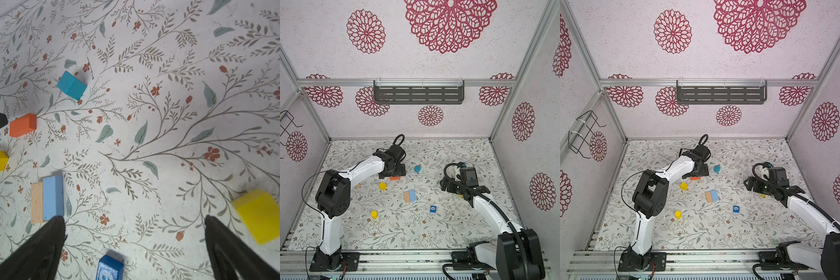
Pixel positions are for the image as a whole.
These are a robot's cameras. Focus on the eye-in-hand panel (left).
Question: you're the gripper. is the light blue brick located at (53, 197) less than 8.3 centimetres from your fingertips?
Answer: no

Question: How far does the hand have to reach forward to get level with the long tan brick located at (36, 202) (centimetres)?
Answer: 12.1

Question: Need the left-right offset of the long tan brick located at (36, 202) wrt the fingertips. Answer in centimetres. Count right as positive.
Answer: -15.7

